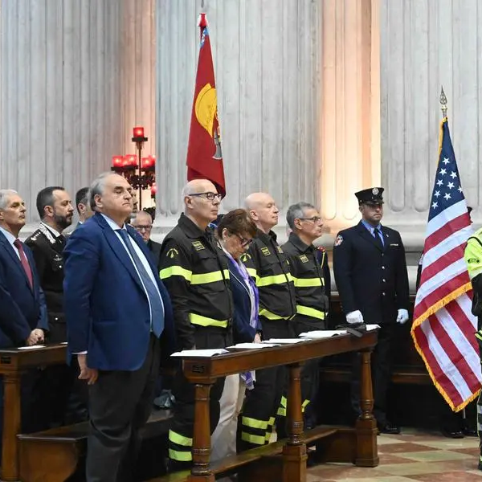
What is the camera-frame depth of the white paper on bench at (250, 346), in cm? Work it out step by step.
Opposite edges: (228, 346), (273, 346)
Real span across the line of sight ≈ 22.2 cm
Apparent span = 273 - 228 = 45 px
Focal length ≈ 1120 px
Depth = focal length * real span / apparent span = 1120 * 22.2 / 45 = 552.5 cm
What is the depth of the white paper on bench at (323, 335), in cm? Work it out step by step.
Opposite edges: (299, 335), (347, 333)
Real span across the line of sight ≈ 27.6 cm
Apparent span = sqrt((347 - 299)^2 + (335 - 333)^2) = 48 px
Depth = focal length * real span / apparent span = 1120 * 27.6 / 48 = 644.0 cm
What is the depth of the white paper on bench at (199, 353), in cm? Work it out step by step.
Opposite edges: (171, 354), (227, 352)
Real span across the line of sight ≈ 25.8 cm
Apparent span = sqrt((227 - 171)^2 + (354 - 352)^2) = 56 px
Depth = focal length * real span / apparent span = 1120 * 25.8 / 56 = 516.0 cm
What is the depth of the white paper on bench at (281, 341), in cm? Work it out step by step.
Opposite edges: (262, 341), (305, 341)
Real span across the line of sight ≈ 23.2 cm
Apparent span = 305 - 262 = 43 px
Depth = focal length * real span / apparent span = 1120 * 23.2 / 43 = 604.3 cm
